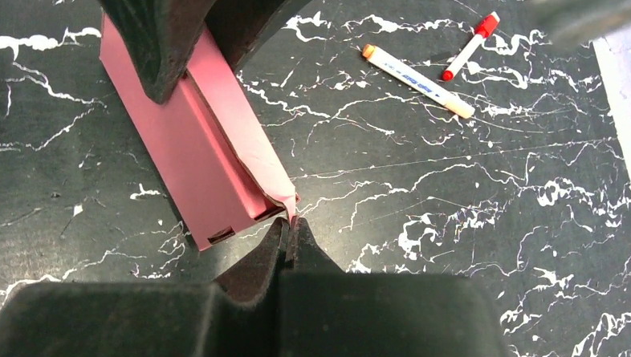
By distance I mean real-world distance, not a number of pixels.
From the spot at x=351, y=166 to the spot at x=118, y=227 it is 0.162 m.
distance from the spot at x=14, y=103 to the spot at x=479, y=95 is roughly 0.370 m
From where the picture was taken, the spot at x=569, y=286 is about 0.364 m away.
